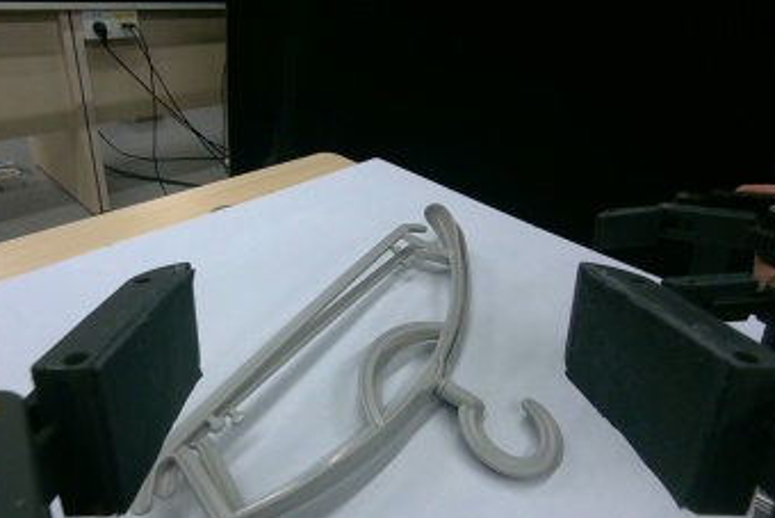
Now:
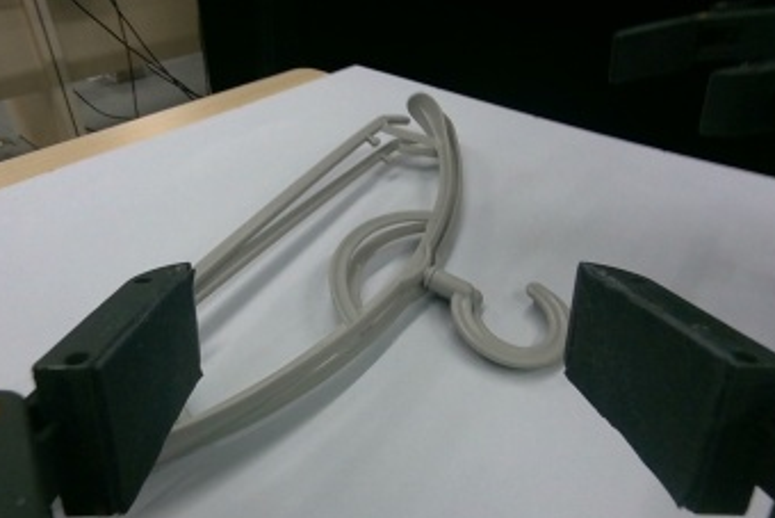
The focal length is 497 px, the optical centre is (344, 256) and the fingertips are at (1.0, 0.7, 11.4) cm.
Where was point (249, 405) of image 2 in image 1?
[287, 495]
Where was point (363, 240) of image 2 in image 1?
[386, 345]
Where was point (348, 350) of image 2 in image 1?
[371, 449]
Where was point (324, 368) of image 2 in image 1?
[351, 465]
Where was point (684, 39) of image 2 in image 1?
[652, 224]
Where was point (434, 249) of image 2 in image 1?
[445, 359]
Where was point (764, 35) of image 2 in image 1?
[718, 228]
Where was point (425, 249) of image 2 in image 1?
[438, 359]
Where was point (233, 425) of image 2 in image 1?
[272, 513]
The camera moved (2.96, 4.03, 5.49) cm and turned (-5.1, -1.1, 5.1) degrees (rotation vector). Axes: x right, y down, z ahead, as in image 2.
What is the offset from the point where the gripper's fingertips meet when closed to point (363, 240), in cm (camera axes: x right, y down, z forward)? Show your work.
Same point in image 1: (386, 345)
Lens distortion: small
Corrected for the turn = (386, 345) rotated by (5.1, 1.1, -5.1) degrees = (401, 296)
Shift in y = 296 - 240 = 56 px
Pixels from centre = 296 - 256 = 40 px
Depth = (focal length · move down - pixels from centre · move ahead) / shift = (497 · 4.03 - 40 · 5.49) / 56 = (2002.91 - 219.6) / 56 = 1783.31 / 56 = 31.8 cm
Right of the camera = (x - centre x) · depth / focal length = (363 - 344) · 31.8 / 497 = 1.2 cm
Down from the camera = (y - centre y) · depth / focal length = (240 - 256) · 31.8 / 497 = -1.0 cm
From the fingertips = (right, down, depth) - fingertips = (1.2, -1.0, 31.8) - (1.0, 0.7, 11.4) = (0.2, -1.7, 20.4) cm
Between the fingers? no
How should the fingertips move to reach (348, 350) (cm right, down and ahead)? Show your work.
Same point in image 1: (371, 449)
Lens distortion: small
Corrected for the turn = (371, 449) rotated by (5.1, 1.1, -5.1) degrees = (394, 397)
Shift in y = 397 - 350 = 47 px
Pixels from centre = 397 - 256 = 141 px
Depth = (focal length · move down - pixels from centre · move ahead) / shift = (497 · 4.03 - 141 · 5.49) / 47 = (2002.91 - 774.09) / 47 = 1228.82 / 47 = 26.1 cm
Right of the camera = (x - centre x) · depth / focal length = (348 - 344) · 26.1 / 497 = 0.2 cm
Down from the camera = (y - centre y) · depth / focal length = (350 - 256) · 26.1 / 497 = 4.9 cm
From the fingertips = (right, down, depth) - fingertips = (0.2, 4.9, 26.1) - (1.0, 0.7, 11.4) = (-0.8, 4.2, 14.7) cm
Between the fingers? no
